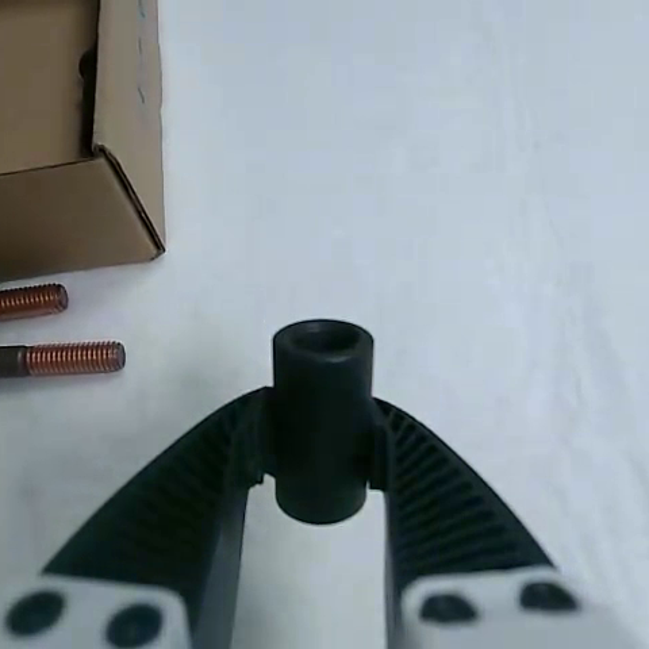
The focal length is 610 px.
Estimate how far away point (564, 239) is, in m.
0.194
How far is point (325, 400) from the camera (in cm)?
11.2
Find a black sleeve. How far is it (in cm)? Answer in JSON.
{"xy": [321, 386], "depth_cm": 11.1}
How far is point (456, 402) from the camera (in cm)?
17.6
